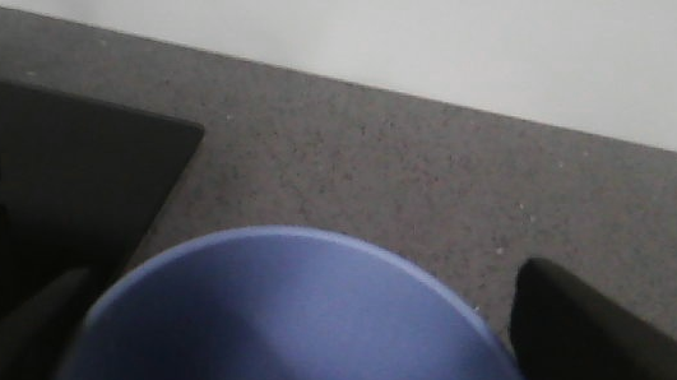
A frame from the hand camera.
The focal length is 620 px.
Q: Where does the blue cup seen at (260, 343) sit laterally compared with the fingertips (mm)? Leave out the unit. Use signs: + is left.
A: +12
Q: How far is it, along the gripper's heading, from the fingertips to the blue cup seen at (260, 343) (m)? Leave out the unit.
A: 0.018
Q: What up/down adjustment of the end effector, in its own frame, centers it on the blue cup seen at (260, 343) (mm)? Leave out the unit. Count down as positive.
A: +22
